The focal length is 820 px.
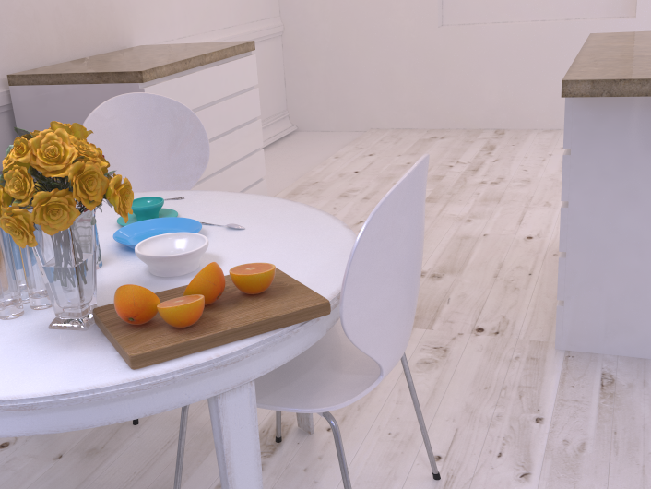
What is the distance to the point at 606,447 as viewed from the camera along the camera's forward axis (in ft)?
6.75

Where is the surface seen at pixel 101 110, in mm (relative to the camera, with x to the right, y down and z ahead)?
(-680, -408, 2459)

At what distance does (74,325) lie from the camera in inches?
53.5

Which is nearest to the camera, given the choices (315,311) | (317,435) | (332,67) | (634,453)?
(315,311)

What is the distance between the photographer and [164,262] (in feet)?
5.06

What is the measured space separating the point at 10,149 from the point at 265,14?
466 centimetres

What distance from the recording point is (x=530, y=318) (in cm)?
279

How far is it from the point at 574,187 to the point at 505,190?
190cm

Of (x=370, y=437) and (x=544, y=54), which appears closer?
(x=370, y=437)

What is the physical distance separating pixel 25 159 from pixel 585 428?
157 centimetres

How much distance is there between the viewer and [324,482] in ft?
6.47

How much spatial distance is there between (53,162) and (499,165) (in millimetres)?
3821

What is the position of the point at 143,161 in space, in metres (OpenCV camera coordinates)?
(-0.58, -0.27, 2.58)

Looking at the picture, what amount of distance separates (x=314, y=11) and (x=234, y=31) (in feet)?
2.72

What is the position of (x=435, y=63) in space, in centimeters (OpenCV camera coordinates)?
(76, -125, 571)

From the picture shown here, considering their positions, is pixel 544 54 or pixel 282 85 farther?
pixel 282 85

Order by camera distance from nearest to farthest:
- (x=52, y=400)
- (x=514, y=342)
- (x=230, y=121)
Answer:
(x=52, y=400), (x=514, y=342), (x=230, y=121)

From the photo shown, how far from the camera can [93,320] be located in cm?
138

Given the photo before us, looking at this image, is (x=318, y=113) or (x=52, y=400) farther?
(x=318, y=113)

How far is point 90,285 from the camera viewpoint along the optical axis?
4.52ft

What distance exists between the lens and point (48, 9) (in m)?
3.59

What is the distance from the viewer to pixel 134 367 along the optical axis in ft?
3.96

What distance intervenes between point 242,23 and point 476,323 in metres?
3.33
